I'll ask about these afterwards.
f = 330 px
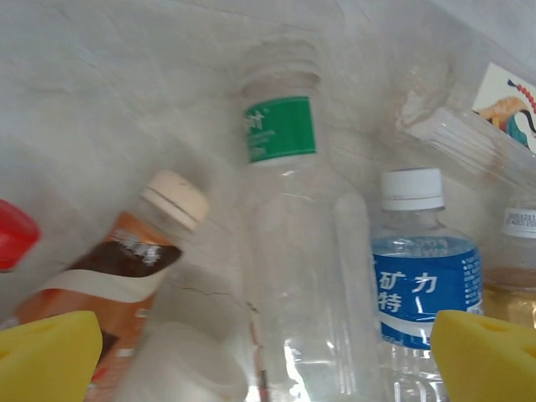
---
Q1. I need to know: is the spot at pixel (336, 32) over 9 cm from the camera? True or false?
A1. True

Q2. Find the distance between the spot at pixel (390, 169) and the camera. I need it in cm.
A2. The distance from the camera to the spot at pixel (390, 169) comes out to 22 cm.

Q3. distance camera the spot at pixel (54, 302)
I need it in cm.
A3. The depth of the spot at pixel (54, 302) is 13 cm.

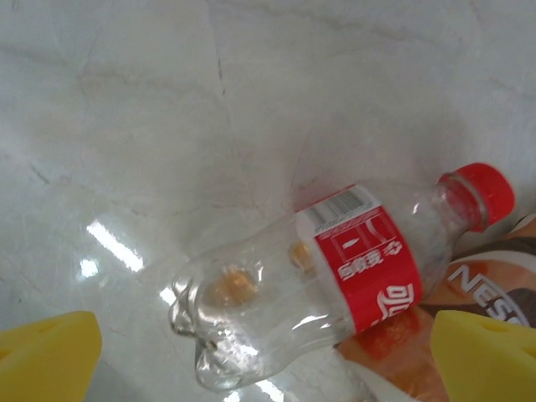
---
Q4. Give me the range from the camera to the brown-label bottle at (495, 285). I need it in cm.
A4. In camera coordinates, the brown-label bottle at (495, 285) has a depth of 15 cm.

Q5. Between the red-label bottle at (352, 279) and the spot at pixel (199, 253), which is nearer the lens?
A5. Checking the spot at pixel (199, 253) against the red-label bottle at (352, 279), the one with less depth is the red-label bottle at (352, 279).

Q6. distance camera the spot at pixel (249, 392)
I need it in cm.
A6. The spot at pixel (249, 392) lies at roughly 20 cm from the camera.

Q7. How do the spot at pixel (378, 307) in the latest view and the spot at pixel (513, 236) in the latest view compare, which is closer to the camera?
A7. Of the spot at pixel (513, 236) in the latest view and the spot at pixel (378, 307) in the latest view, the one nearer the lens is the spot at pixel (378, 307) in the latest view.

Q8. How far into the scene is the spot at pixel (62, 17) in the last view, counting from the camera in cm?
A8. Looking through the camera, the spot at pixel (62, 17) in the last view is about 16 cm away.

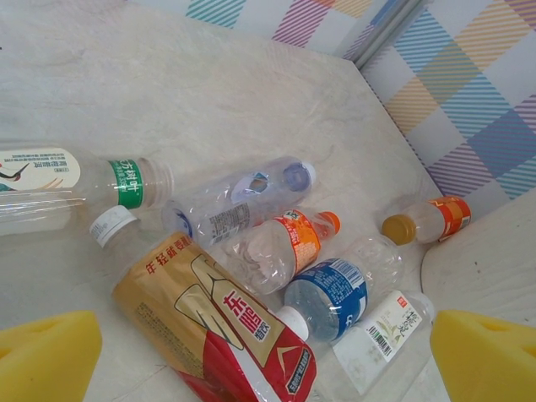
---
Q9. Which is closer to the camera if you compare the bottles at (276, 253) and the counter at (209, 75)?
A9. Weighing the bottles at (276, 253) against the counter at (209, 75) for camera distance, the nearer is the bottles.

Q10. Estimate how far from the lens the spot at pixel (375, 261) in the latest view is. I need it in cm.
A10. The camera is separated from the spot at pixel (375, 261) in the latest view by 31 cm.

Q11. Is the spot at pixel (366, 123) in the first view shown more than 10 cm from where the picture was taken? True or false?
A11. True

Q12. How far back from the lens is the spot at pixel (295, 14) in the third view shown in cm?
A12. The spot at pixel (295, 14) in the third view shown sits 59 cm from the camera.

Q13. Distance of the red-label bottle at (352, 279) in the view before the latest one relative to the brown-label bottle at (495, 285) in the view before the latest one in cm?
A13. The distance of the brown-label bottle at (495, 285) in the view before the latest one from the red-label bottle at (352, 279) in the view before the latest one is about 8 cm.

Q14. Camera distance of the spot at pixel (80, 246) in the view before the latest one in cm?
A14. The range from the camera to the spot at pixel (80, 246) in the view before the latest one is 17 cm.

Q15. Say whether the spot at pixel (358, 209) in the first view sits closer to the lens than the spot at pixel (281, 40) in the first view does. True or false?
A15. True

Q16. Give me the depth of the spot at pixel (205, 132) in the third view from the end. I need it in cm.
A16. The distance from the camera to the spot at pixel (205, 132) in the third view from the end is 19 cm.

